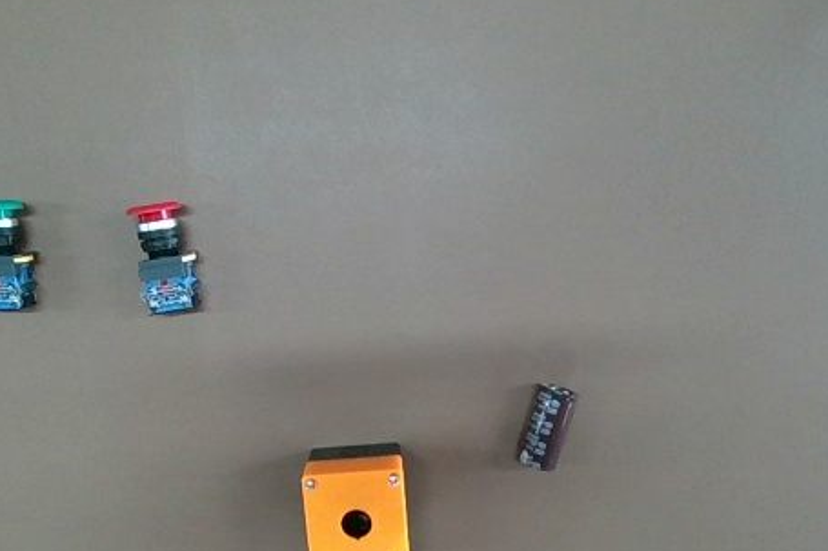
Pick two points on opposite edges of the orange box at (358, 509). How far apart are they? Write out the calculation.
True span ~ 7.1 cm
Edges: (304, 513), (404, 507)
Span in the image = sqrt((404 - 304)**2 + (513 - 507)**2) = 100 px
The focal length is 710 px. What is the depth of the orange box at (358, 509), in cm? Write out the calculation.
Depth = focal length * true span / span in the image = 710 * 7.1 / 100 = 50.4 cm
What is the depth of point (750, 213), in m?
0.520
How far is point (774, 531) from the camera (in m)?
0.572
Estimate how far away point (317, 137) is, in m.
0.509
